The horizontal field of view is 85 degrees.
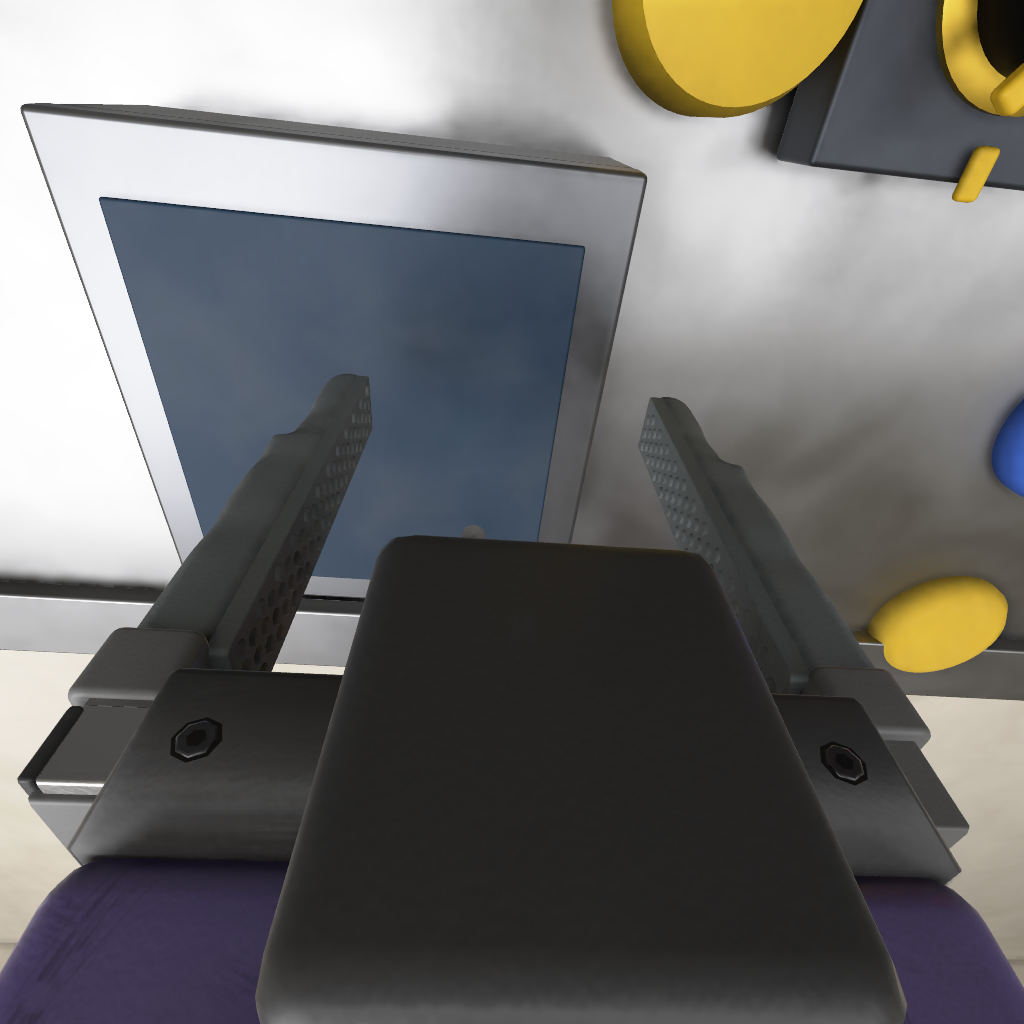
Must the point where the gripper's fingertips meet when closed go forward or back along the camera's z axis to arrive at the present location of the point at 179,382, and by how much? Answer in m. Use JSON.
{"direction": "forward", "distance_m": 0.026}

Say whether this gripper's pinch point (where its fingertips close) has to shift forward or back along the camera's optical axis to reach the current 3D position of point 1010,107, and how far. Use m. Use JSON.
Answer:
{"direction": "back", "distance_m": 0.019}

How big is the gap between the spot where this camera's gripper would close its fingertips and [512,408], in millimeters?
34

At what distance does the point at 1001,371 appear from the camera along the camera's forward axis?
0.856ft

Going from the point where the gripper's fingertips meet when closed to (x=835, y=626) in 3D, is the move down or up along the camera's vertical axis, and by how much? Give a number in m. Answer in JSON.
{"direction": "down", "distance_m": 0.048}

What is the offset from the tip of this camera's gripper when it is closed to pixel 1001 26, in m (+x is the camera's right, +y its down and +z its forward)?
(0.136, -0.105, -0.011)

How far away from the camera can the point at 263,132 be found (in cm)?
15.1

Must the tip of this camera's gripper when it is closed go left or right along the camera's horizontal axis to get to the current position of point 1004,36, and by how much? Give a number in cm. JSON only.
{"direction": "right", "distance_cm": 13.8}

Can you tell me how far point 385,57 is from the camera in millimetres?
191

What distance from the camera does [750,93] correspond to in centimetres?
17.0

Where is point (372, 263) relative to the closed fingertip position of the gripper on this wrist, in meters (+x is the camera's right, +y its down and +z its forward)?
(-0.041, -0.046, 0.003)

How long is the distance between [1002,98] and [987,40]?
0.03 metres

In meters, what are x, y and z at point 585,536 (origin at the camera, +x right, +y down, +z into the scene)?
(0.041, 0.014, 0.315)

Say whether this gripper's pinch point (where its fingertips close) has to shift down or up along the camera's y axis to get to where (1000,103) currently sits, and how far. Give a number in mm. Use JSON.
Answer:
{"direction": "up", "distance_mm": 78}

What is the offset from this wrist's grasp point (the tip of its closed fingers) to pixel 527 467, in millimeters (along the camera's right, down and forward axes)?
(7, 13, 48)

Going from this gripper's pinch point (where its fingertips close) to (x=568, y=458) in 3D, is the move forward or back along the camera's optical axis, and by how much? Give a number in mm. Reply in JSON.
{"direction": "forward", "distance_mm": 48}

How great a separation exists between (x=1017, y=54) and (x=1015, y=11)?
1.2cm

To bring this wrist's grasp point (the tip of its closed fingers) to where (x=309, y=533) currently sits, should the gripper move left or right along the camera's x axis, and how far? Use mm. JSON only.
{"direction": "left", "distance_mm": 39}

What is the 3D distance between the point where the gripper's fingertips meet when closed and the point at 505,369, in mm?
31
